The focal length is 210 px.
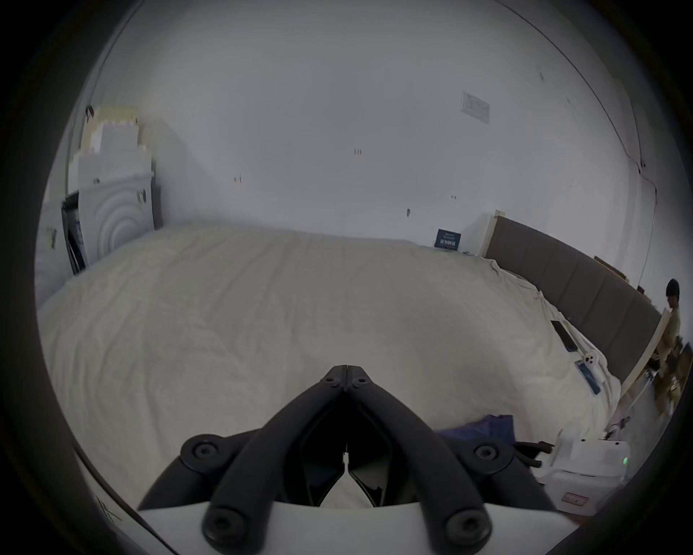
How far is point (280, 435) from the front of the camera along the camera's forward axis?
2.07 inches

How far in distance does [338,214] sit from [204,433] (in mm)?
1088

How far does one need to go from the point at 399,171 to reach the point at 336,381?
3.764 feet

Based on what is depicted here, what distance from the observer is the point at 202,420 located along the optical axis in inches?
7.36

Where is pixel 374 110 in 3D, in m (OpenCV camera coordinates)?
(0.147, -0.889, 0.838)

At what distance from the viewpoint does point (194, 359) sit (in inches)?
10.52

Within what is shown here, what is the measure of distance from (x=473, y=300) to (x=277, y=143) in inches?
45.53

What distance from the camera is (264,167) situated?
948mm

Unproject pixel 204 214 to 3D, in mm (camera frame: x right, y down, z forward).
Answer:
(-874, -394, 1022)

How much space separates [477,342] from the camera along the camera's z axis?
1.383 feet

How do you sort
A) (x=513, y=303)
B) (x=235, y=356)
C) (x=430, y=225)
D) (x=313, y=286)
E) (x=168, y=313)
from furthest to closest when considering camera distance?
(x=430, y=225)
(x=513, y=303)
(x=313, y=286)
(x=168, y=313)
(x=235, y=356)

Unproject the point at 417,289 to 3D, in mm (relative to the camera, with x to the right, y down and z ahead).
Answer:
(218, 37, 611)

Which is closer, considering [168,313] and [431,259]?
[168,313]

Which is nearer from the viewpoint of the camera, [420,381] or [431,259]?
[420,381]

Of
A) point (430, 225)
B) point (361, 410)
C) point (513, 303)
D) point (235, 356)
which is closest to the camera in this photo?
point (361, 410)

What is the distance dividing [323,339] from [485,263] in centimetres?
107.1

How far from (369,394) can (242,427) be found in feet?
0.788

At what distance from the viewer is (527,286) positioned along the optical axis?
2.376 feet

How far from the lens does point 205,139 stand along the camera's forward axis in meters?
0.819

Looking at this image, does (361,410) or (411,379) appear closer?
(361,410)

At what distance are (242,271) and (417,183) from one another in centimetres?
99.7

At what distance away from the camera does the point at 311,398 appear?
7.7 centimetres

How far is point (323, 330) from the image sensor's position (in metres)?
0.400
